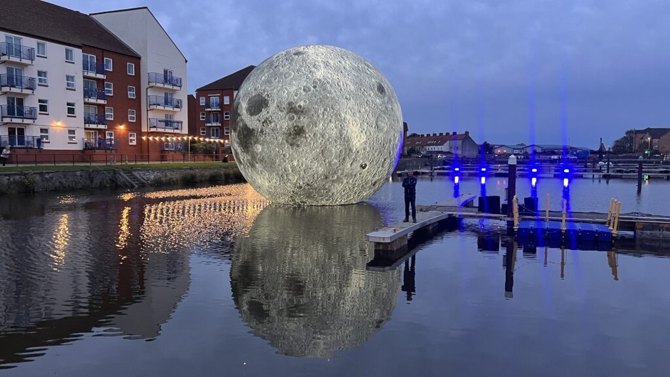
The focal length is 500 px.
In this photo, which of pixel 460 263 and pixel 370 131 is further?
pixel 370 131

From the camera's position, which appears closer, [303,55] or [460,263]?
[460,263]

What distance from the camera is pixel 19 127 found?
41094 millimetres

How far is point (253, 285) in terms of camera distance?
9.52 m

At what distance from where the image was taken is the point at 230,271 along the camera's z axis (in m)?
10.5

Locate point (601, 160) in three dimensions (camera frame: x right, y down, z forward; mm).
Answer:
(41931, -4476, 78562)

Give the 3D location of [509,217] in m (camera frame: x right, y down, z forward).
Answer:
(6.20, 1.03, 17.75)

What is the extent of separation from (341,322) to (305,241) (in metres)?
6.49

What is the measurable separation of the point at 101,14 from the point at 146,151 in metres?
16.3

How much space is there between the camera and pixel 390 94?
20.9 meters

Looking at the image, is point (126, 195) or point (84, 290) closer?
point (84, 290)

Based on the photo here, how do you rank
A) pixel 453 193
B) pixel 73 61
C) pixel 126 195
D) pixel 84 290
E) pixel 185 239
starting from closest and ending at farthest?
pixel 84 290, pixel 185 239, pixel 126 195, pixel 453 193, pixel 73 61

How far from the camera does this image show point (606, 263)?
11930 millimetres

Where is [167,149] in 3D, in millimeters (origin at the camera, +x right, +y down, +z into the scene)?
(-18175, -4233, 54312)

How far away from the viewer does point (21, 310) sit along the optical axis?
799cm

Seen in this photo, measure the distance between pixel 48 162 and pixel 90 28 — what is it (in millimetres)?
18488

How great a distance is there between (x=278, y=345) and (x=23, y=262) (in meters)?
7.92

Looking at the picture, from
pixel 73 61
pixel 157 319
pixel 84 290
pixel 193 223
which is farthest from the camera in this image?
pixel 73 61

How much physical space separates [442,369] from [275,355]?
2.08 m

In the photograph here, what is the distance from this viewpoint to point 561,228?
15547 millimetres

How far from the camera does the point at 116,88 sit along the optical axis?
165ft

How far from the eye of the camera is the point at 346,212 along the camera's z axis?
20.0m

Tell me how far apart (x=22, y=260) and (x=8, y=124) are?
3482cm
